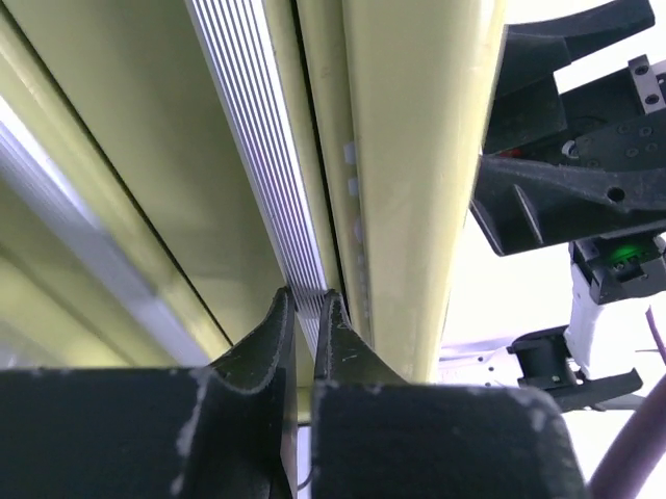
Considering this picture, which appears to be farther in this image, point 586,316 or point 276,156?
point 586,316

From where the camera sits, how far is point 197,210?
0.130 metres

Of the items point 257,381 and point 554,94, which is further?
point 554,94

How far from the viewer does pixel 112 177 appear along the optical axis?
121 millimetres

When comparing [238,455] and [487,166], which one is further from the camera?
[487,166]

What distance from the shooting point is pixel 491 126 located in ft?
0.851

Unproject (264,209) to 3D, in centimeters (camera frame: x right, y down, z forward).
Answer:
(-1.8, -1.2, 11.2)

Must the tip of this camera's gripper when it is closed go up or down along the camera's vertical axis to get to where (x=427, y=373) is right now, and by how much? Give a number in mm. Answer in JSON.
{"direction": "down", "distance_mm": 39}

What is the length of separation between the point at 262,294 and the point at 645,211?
0.606 feet

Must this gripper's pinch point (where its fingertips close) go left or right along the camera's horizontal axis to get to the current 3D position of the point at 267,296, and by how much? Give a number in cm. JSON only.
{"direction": "left", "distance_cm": 2.0}

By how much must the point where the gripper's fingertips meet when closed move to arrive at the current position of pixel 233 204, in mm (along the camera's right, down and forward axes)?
(-25, -33, -22)

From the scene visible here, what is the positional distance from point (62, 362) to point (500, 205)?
225 mm

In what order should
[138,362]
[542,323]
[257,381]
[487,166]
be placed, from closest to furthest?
[257,381] → [487,166] → [138,362] → [542,323]

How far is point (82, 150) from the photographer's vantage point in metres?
0.110

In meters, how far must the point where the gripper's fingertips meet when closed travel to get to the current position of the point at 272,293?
0.024

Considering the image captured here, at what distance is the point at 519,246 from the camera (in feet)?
0.739

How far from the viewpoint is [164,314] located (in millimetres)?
158

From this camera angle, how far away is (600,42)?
0.734 feet

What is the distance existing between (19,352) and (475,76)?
0.655ft

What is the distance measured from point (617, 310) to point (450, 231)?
0.347m

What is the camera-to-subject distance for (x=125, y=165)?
4.63 inches

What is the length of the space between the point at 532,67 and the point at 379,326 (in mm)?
189

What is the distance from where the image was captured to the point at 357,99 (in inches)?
3.36

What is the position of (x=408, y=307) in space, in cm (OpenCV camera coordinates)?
(2.7, 1.9, 14.4)

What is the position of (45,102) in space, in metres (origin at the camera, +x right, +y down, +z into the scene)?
(-0.071, -0.037, 0.099)

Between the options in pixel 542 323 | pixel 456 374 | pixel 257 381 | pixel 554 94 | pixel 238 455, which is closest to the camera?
pixel 238 455

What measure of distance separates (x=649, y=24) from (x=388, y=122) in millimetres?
222
